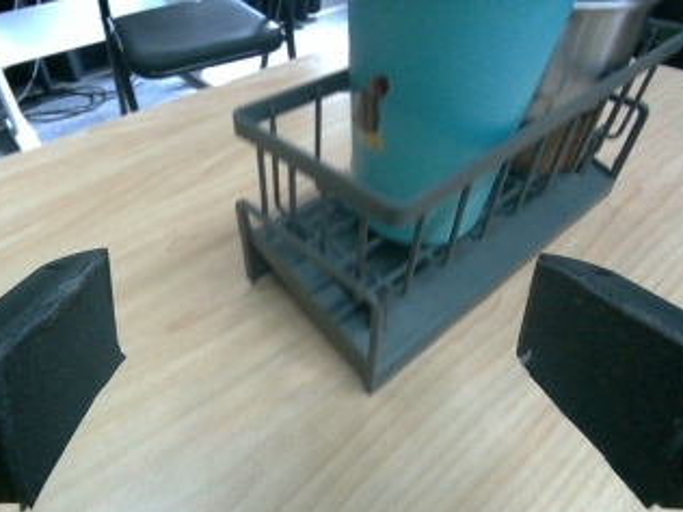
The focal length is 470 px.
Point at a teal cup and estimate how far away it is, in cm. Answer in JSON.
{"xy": [448, 59], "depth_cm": 14.9}
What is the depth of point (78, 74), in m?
1.974
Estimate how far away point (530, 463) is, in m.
0.186
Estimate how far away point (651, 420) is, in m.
0.067
